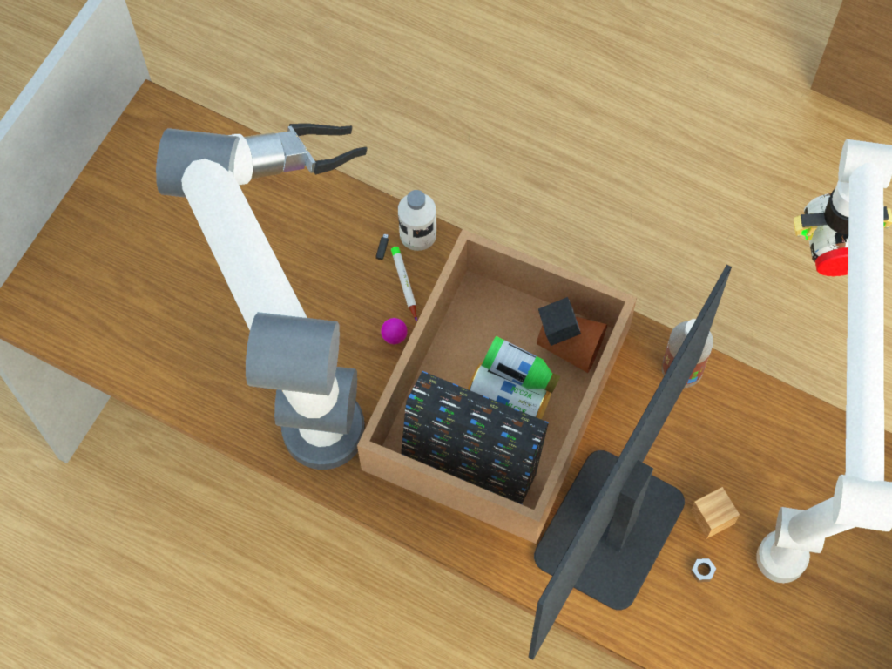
> Roughly how far is the monitor @ (620, 500) from the box @ (472, 437) in the actual scene, in m?
0.26 metres
> Is the separation between the spot at (248, 163) and the camera under 2 metres? Write 1 for yes and 0 for no.
0
> Which is further into the scene, the spot at (851, 423) or the ball @ (394, 331)?
The ball @ (394, 331)
